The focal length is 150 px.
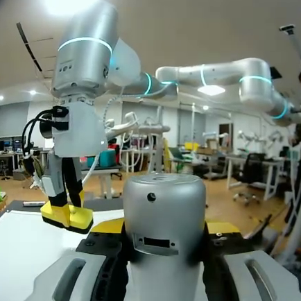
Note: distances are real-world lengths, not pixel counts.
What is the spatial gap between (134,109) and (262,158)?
4.168 metres

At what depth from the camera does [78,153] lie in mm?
181

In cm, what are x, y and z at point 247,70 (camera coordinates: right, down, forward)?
(31.3, -27.8, 36.1)

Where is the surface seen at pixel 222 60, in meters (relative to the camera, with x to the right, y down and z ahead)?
(1.294, -1.736, 2.164)

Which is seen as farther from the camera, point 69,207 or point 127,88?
point 127,88

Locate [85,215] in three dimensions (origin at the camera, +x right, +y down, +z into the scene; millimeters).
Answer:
(-122, 115, 228)

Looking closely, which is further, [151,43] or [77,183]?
[151,43]

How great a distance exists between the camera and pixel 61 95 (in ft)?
0.603

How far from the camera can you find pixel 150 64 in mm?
2707

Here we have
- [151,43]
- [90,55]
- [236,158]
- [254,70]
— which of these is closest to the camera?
[90,55]

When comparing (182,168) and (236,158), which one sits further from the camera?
(182,168)

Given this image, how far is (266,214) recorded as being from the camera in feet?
4.957

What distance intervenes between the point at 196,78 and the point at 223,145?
4.524 metres

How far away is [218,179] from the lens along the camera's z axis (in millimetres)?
3713

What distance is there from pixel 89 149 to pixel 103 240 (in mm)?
144

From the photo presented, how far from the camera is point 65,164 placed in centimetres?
23.0

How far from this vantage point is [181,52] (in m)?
2.201

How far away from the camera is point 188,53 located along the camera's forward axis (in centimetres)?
219.1

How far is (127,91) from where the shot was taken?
44.9 centimetres

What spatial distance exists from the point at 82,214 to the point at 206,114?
5317 millimetres

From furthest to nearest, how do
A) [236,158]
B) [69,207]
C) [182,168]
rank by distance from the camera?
1. [182,168]
2. [236,158]
3. [69,207]

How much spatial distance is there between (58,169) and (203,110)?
5.092 m

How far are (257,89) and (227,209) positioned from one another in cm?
203.9
